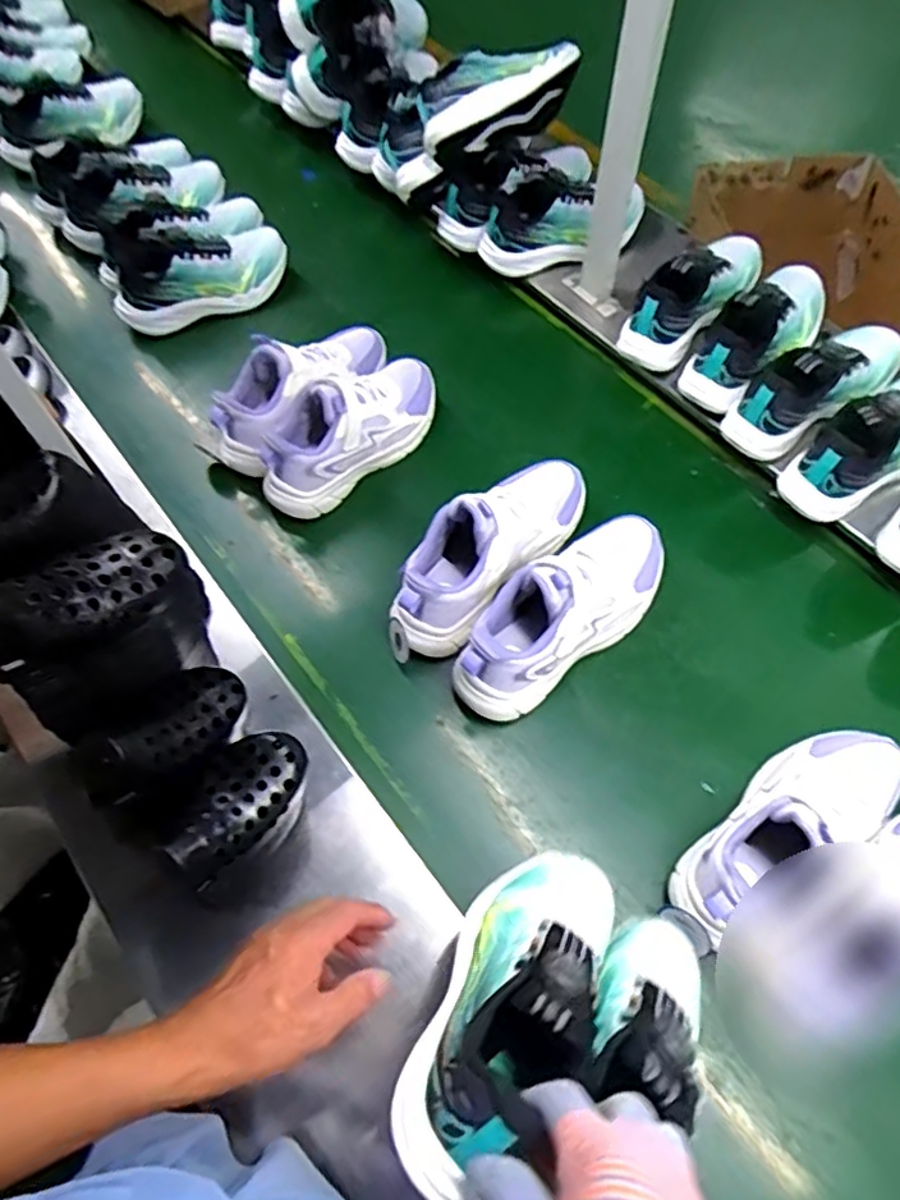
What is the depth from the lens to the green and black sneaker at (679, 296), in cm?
86.6
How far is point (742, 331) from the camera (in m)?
0.79
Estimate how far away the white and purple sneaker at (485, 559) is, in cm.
73.1
